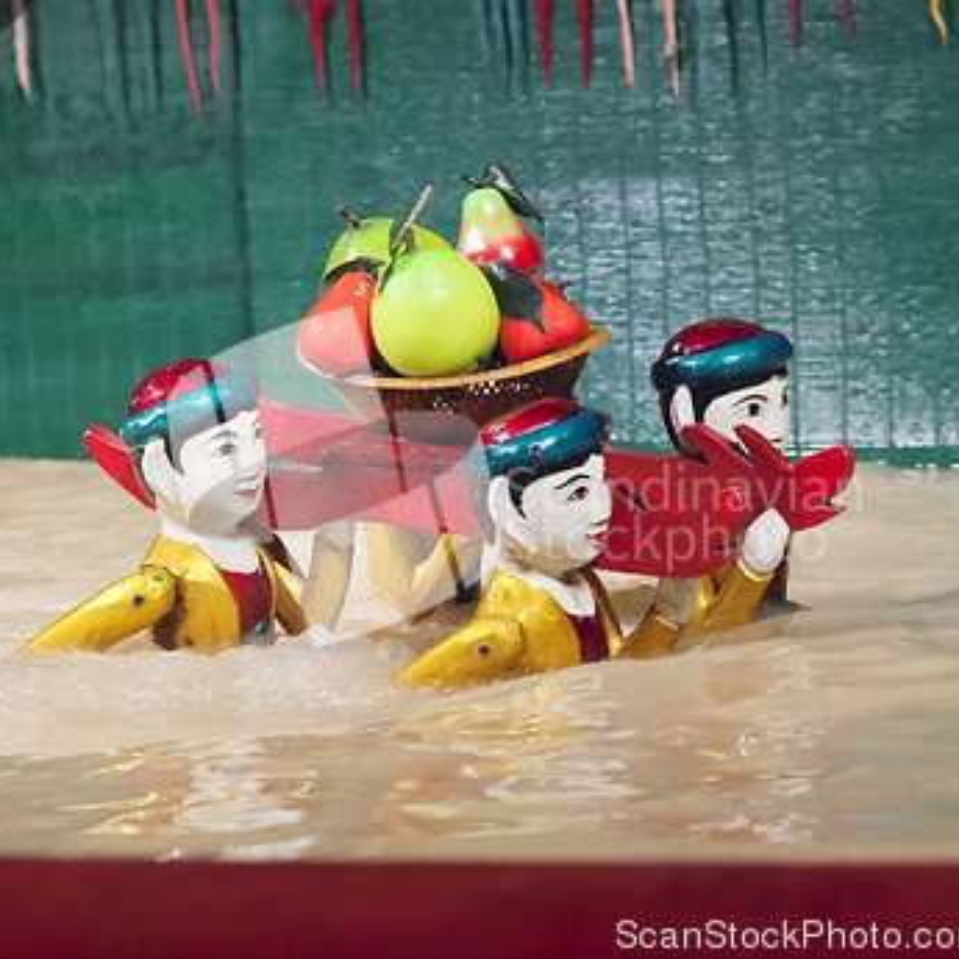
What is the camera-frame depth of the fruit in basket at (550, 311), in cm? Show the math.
Edge pixels: (499, 260), (523, 361)
Physical span across the line of sight ≈ 23.0 cm
Span in pixels = √((523 - 499)² + (361 - 260)²) = 104 px
Focal length ≈ 2480 px
Distance from the camera = focal length · physical span / span in pixels = 2480 · 23.0 / 104 = 548.5 cm
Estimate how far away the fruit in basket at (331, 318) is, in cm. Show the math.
Edge pixels: (344, 273), (344, 376)
Physical span across the line of sight ≈ 23.0 cm
Span in pixels = 376 - 273 = 103 px
Distance from the camera = focal length · physical span / span in pixels = 2480 · 23.0 / 103 = 553.8 cm
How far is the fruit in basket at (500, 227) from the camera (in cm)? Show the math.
Edge pixels: (500, 164), (500, 260)
Physical span across the line of sight ≈ 24.3 cm
Span in pixels = 260 - 164 = 96 px
Distance from the camera = focal length · physical span / span in pixels = 2480 · 24.3 / 96 = 627.8 cm
